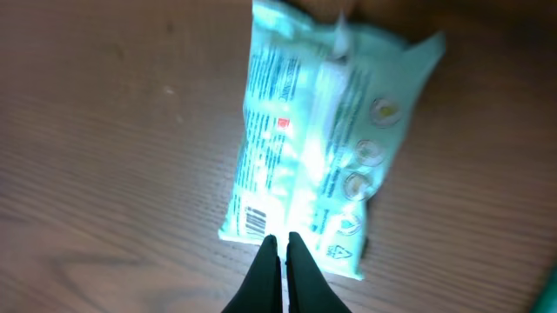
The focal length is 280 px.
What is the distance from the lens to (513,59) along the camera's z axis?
12.1 centimetres

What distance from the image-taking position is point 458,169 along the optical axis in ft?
0.454

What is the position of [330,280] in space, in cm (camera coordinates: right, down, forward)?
(3.4, 7.7, 17.4)

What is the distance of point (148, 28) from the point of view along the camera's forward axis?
15.9 cm

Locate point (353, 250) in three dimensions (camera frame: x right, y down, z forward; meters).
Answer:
(0.038, 0.047, 0.138)

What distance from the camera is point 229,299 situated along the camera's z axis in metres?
0.198

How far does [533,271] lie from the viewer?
142mm

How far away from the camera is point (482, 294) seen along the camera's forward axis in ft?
0.498

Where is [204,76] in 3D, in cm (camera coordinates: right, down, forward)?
(-4.0, -4.4, 15.8)

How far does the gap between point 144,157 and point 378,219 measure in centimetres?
14.8

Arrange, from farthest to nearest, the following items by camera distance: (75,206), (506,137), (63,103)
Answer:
(75,206), (63,103), (506,137)

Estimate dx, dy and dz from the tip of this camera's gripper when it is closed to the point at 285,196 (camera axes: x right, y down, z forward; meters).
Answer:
(0.005, -0.015, 0.043)

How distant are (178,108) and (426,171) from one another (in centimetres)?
14.1

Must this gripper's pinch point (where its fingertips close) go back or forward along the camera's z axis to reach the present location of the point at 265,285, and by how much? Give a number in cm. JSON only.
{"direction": "back", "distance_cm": 3.2}

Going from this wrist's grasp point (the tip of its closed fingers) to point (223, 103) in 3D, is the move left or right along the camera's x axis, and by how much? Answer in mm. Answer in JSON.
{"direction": "left", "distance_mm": 30}

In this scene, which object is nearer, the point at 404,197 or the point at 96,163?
the point at 404,197

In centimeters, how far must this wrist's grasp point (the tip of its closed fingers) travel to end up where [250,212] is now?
5.4

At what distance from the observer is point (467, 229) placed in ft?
0.475

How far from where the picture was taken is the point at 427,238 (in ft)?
0.496

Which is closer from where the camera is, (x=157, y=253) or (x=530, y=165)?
(x=530, y=165)

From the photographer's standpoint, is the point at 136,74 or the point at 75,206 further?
the point at 75,206

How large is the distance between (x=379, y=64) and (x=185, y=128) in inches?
4.44

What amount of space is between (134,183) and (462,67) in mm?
201

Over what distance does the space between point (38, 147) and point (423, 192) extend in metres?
0.259

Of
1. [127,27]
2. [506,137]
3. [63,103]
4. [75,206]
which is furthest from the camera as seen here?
[75,206]

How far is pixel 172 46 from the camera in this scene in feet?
0.519

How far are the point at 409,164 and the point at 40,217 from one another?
274mm
